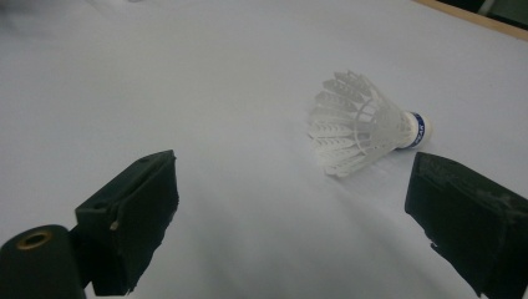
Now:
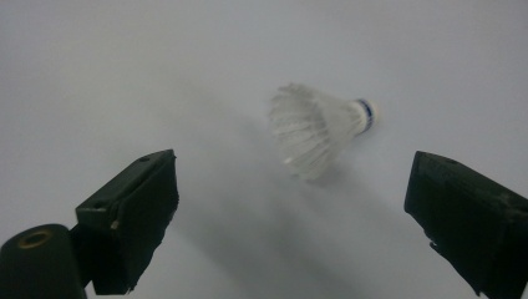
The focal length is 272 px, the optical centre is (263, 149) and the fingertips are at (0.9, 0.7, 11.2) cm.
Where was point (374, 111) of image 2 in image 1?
[426, 126]
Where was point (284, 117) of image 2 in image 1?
[327, 118]
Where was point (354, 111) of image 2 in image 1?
[406, 122]
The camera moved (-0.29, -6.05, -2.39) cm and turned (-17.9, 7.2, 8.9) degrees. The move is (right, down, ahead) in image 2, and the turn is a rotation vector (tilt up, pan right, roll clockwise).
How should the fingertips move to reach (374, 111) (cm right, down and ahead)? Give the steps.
Match in image 1: (426, 126)
Lens distortion: small
Without the rotation = (426, 126) rotated by (17.9, -7.2, -8.9) degrees = (383, 16)
Parallax in y = 16 - 111 = -95 px
Pixels from centre = 16 - 149 = -133 px
Depth = (focal length * move down - pixels from centre * move ahead) / parallax = (272 * (-6.05) - (-133) * (-2.39)) / (-95) = (-1645.6 - 317.87) / (-95) = -1963.47 / (-95) = 20.7 cm
Right of the camera = (x - centre x) * depth / focal length = (374 - 263) * 20.7 / 272 = 8.4 cm
Down from the camera = (y - centre y) * depth / focal length = (111 - 149) * 20.7 / 272 = -2.9 cm
Offset = (right, down, depth) - fingertips = (8.4, -2.9, 20.7) - (0.9, 0.7, 11.2) = (7.5, -3.6, 9.5) cm
Between the fingers? no
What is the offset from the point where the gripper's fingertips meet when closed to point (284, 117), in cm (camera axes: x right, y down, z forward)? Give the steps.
Match in image 1: (327, 118)
Lens distortion: small
Without the rotation = (327, 118) rotated by (17.9, -7.2, -8.9) degrees = (283, 20)
Parallax in y = 20 - 117 = -97 px
Pixels from centre = 20 - 149 = -129 px
Depth = (focal length * move down - pixels from centre * move ahead) / parallax = (272 * (-6.05) - (-129) * (-2.39)) / (-97) = (-1645.6 - 308.31) / (-97) = -1953.91 / (-97) = 20.1 cm
Right of the camera = (x - centre x) * depth / focal length = (284 - 263) * 20.1 / 272 = 1.6 cm
Down from the camera = (y - centre y) * depth / focal length = (117 - 149) * 20.1 / 272 = -2.4 cm
Offset = (right, down, depth) - fingertips = (1.6, -2.4, 20.1) - (0.9, 0.7, 11.2) = (0.7, -3.1, 8.9) cm
Between the fingers? no
